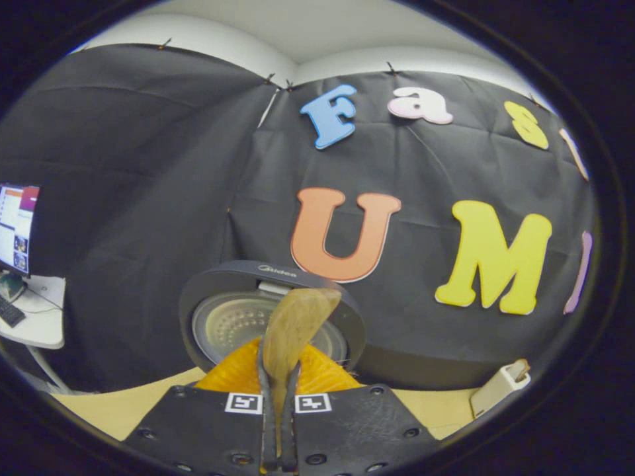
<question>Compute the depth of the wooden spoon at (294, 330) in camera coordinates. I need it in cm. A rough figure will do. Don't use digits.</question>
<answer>Ten centimetres</answer>
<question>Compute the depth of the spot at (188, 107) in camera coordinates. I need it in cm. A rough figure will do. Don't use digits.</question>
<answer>Sixty-eight centimetres</answer>
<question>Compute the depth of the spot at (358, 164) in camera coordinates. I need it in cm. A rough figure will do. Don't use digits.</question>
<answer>Sixty-nine centimetres</answer>
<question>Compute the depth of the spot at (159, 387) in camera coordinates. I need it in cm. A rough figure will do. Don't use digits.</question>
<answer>Twenty-two centimetres</answer>
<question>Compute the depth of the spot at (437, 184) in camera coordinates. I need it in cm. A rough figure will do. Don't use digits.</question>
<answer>Fifty-six centimetres</answer>
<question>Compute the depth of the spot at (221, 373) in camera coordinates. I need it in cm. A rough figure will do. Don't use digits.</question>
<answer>Eight centimetres</answer>
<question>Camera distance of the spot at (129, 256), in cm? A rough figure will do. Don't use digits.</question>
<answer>Sixty centimetres</answer>
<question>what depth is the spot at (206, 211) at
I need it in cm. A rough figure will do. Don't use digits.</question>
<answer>Eighty-two centimetres</answer>
